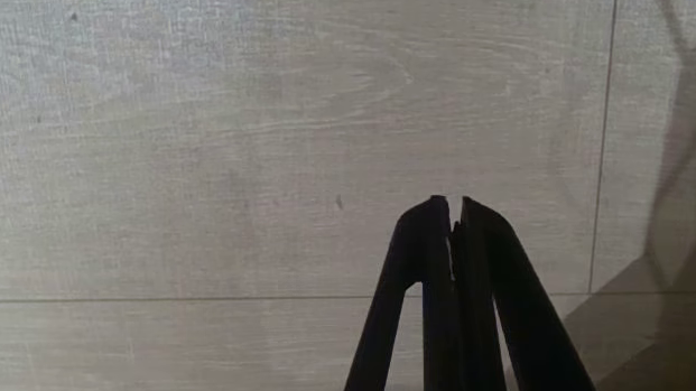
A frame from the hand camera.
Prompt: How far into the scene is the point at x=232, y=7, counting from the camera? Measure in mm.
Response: 421

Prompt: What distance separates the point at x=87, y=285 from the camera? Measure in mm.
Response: 484

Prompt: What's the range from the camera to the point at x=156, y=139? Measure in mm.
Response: 449

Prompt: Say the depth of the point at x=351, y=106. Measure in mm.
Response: 434

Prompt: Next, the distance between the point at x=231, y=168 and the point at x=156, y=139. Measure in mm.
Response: 47

